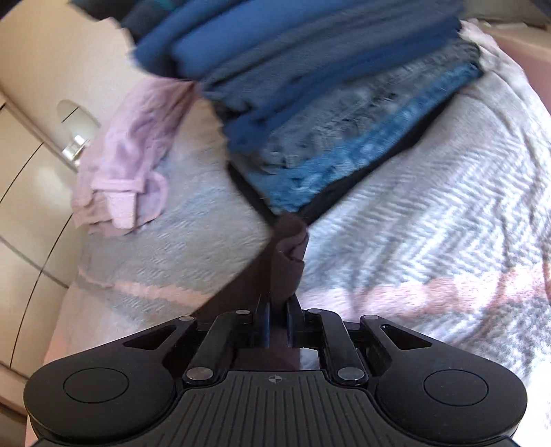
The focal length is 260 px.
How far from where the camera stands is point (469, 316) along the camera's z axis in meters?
0.110

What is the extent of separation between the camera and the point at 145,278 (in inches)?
14.62

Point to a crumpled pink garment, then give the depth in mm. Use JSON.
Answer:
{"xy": [127, 165], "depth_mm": 373}

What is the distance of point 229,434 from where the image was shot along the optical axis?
0.038 m

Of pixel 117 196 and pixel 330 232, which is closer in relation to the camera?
pixel 330 232

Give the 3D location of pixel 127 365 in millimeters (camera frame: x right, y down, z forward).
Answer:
(-40, 34, 54)

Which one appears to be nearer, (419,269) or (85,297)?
(419,269)

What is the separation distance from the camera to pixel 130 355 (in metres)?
0.059

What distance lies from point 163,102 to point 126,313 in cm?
39.2

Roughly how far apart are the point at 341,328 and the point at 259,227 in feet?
0.688

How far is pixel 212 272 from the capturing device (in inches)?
11.29

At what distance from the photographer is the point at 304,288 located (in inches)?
8.02

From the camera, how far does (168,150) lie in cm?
42.5

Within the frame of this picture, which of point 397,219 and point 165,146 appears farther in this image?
point 165,146

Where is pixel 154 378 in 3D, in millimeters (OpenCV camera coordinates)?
(-31, 34, 52)

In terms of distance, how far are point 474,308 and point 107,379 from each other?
0.166 m

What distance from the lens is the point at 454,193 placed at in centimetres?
14.7

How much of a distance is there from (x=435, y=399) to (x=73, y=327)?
3.028ft
